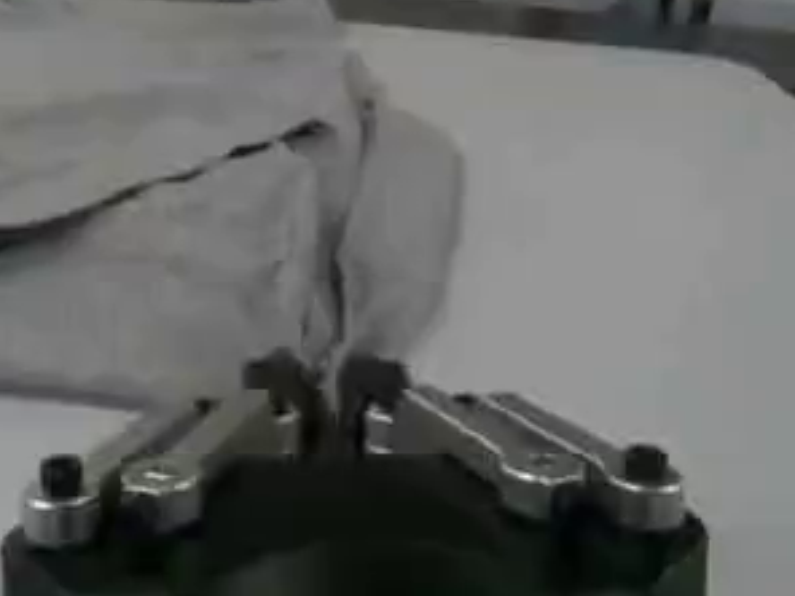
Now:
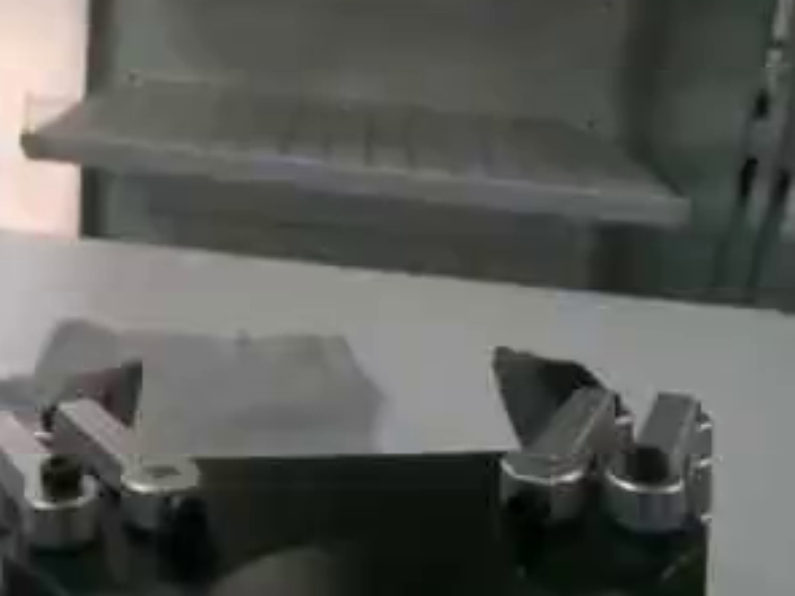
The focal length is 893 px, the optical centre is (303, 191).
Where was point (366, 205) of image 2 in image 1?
hidden
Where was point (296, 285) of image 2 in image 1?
[146, 27]
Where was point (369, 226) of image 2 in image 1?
hidden
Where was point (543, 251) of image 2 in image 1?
hidden
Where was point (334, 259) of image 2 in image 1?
hidden
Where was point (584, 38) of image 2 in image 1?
out of view
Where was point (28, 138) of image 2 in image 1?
out of view
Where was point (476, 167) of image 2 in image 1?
out of view
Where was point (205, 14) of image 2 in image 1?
out of view
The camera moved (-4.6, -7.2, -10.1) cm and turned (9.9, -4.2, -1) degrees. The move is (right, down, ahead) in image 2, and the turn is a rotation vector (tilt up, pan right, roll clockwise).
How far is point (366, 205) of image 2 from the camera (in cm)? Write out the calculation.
Match in image 1: hidden, so can't triangulate
Depth ≈ 154.5 cm
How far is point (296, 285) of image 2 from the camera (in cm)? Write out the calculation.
Match in image 1: (146, 27)
Lens distortion: small
With the camera's turn undone = (146, 27) rotated by (-9.9, 4.2, 1) degrees = (216, 182)
Shift in y = 182 − 285 = -103 px
Pixels from centre = 182 − 191 = -9 px
Depth = (focal length × move down − pixels from centre × move ahead) ÷ shift = (893 × (-7.2) − (-9) × (-10.1)) ÷ (-103) = (-6429.6 − 90.9) ÷ (-103) = -6520.5 ÷ (-103) = 63.3 cm
